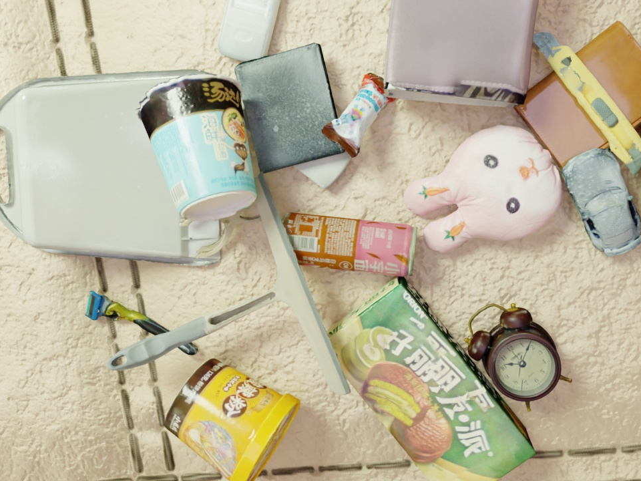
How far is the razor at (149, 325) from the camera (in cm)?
73.2
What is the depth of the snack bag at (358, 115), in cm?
64.4
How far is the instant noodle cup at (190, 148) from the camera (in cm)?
61.8
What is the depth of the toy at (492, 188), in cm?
65.1
